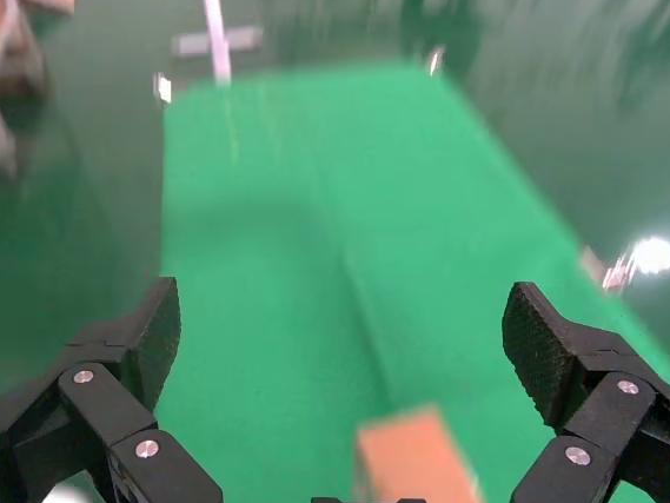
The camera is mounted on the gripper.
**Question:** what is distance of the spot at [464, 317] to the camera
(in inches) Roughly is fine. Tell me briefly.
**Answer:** The z-distance from the camera to the spot at [464, 317] is 25 in.

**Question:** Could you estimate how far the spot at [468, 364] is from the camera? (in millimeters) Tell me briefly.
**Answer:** The distance between the lens and the spot at [468, 364] is 579 mm.

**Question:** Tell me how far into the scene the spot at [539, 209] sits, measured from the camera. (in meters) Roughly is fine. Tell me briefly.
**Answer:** The spot at [539, 209] lies at roughly 0.75 m from the camera.

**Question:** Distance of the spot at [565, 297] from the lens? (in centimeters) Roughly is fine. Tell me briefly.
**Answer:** The estimated depth of the spot at [565, 297] from the camera is 64 cm.

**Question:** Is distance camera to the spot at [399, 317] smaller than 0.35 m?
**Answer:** No

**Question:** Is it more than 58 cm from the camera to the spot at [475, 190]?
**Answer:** Yes

